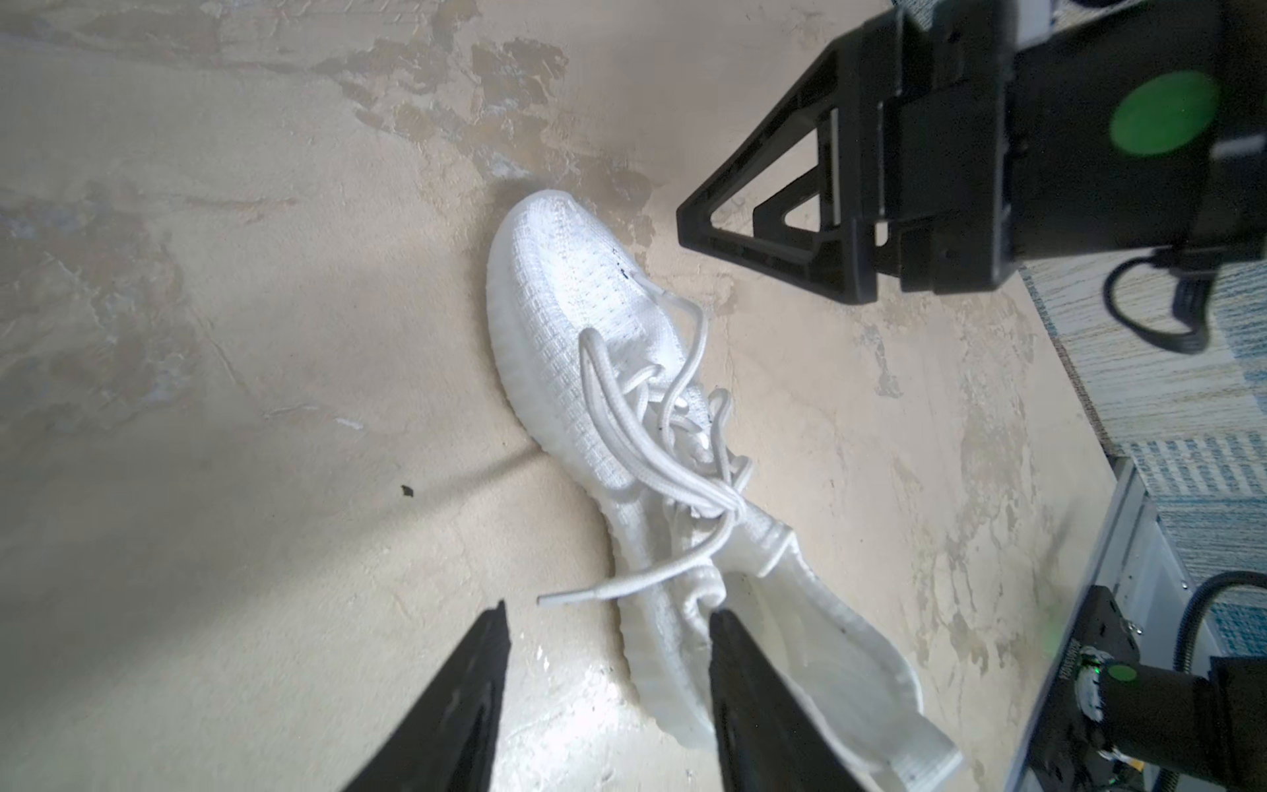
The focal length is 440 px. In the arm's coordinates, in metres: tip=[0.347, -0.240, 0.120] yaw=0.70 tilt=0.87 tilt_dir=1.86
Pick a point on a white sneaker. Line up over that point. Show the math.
White sneaker: at (680, 534)
Going straight down, the gripper lands at: (496, 588)
Offset right in the picture ≈ 0.049 m
Offset up in the picture ≈ 0.020 m
Picture right, in the arm's axes = (cos(yaw), sin(yaw)) = (cos(0.70), sin(0.70)) = (0.765, 0.644)
Picture up, in the arm's axes = (-sin(yaw), cos(yaw)) = (-0.644, 0.765)
Move = offset right × picture right + offset up × picture up = 0.049 × (0.765, 0.644) + 0.020 × (-0.644, 0.765) = (0.025, 0.047) m
Goal = tip + move = (0.347, -0.240) + (0.025, 0.047) = (0.372, -0.193) m
Distance to move = √(0.025² + 0.047²) = 0.053 m
Lined up before the move (within 0.02 m)? 0.053 ≥ 0.02, so no
